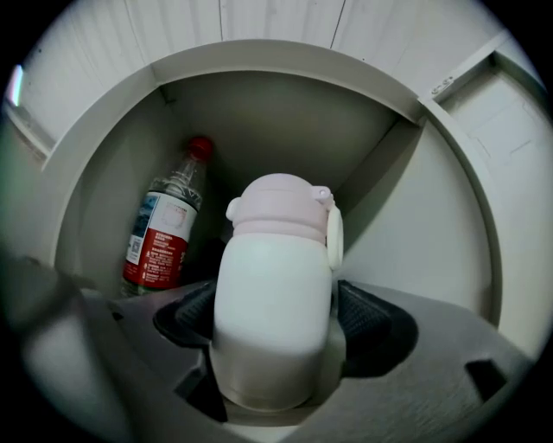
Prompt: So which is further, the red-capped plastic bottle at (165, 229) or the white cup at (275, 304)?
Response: The red-capped plastic bottle.

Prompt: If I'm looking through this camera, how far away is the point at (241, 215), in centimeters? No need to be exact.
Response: I'd estimate 8 cm.

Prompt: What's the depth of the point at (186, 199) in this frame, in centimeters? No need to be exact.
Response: Approximately 12 cm.

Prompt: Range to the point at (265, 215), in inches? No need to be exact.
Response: The camera is 3 in from the point at (265, 215).

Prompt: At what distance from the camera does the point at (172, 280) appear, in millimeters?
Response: The depth is 100 mm.

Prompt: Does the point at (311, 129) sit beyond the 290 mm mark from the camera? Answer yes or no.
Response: no

